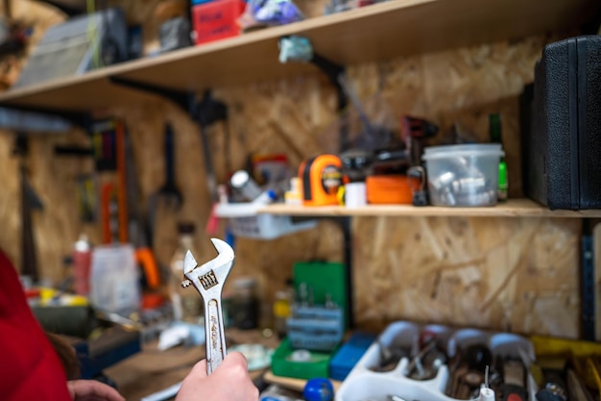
What's the depth to the spot at x=419, y=339, in centimeters? Just the number.
=> 111.6
Tell me whether the white plastic basket at x=258, y=221 is closer to the camera than the spray can. Answer yes or no.
=> Yes.
how far is it the green bottle at x=502, y=162 to the spray can at x=82, y=264
Use centimeters. Just the number.
=> 110.9
the green bottle further from lens than the spot at x=228, y=105
Answer yes or no.
=> No.
Tell me the distance from the camera to the spot at x=191, y=238. Use centimeters. Just the number.
=> 145.6
So how far is the white plastic basket at x=258, y=221 from the spot at x=419, y=339, in centimeters? Just the number.
=> 40.1
Quick one: depth of the spot at x=447, y=257, in centimeters? Just the number.
=> 117.1
